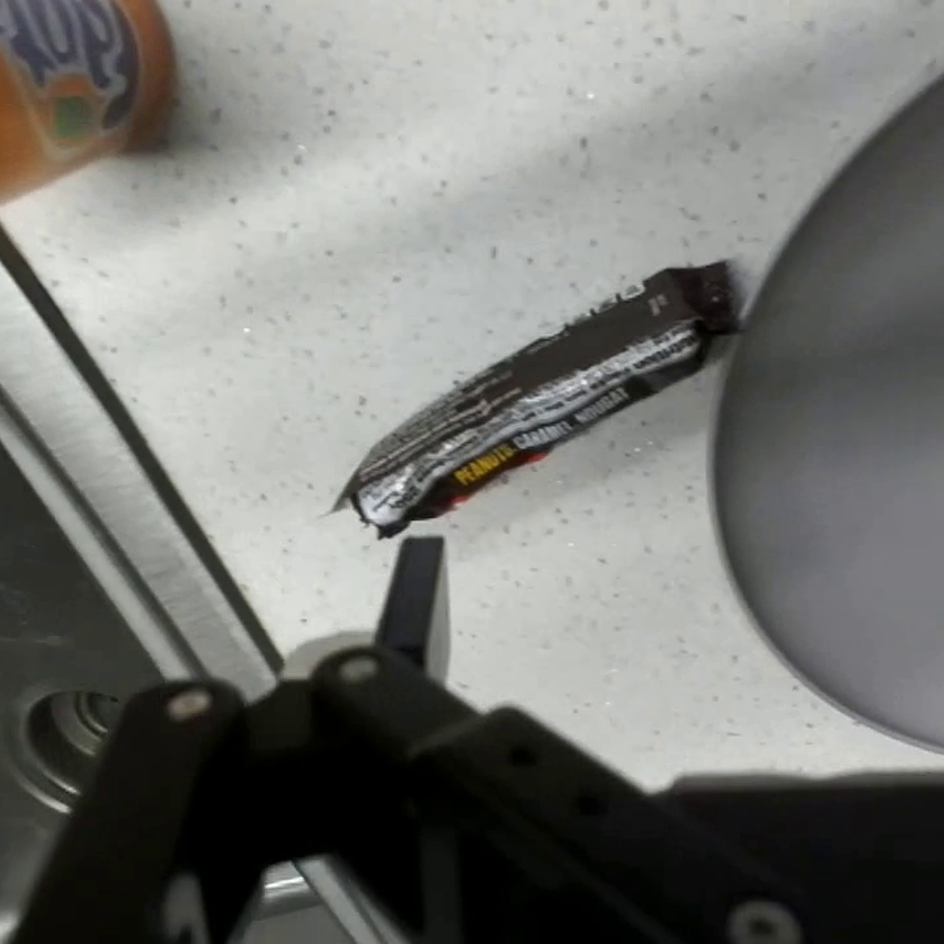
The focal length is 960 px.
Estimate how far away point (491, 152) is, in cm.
26.8
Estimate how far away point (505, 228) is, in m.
0.28
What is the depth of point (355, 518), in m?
0.33
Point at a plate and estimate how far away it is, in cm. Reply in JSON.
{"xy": [897, 447], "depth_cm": 30.1}
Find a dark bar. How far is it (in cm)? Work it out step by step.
Position in the image: (536, 399)
Edges: (344, 508), (735, 289)
Span in the image = √((735 - 344)² + (508 - 289)²) = 448 px
Actual span ≈ 13.4 cm
Depth = focal length · actual span / span in the image = 960 · 13.4 / 448 = 28.7 cm
